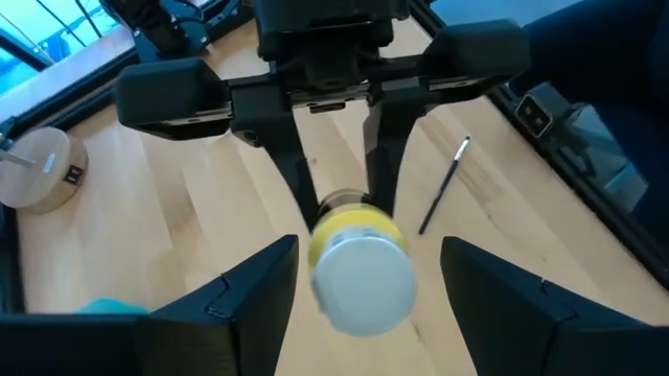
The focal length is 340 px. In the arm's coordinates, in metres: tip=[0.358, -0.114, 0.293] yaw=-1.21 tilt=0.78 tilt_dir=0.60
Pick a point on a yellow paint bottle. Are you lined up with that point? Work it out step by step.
Yellow paint bottle: at (361, 267)
Where the gripper would land if it went straight down: (368, 250)
Offset right in the image ≈ 0.001 m
Offset up in the image ≈ -0.010 m
Image right, in the arm's axes = (cos(yaw), sin(yaw)) = (cos(-1.21), sin(-1.21)) = (0.353, -0.936)
Image up, in the arm's axes = (-sin(yaw), cos(yaw)) = (0.936, 0.353)
Move = offset right × image right + offset up × image up = 0.001 × (0.353, -0.936) + (-0.010) × (0.936, 0.353) = (-0.009, -0.004) m
Target = tip + move = (0.358, -0.114) + (-0.009, -0.004) = (0.349, -0.118) m
Distance to move = √((-0.009)² + (-0.004)²) = 0.010 m
Lined up (within 0.02 m)? 0.010 < 0.02, so yes
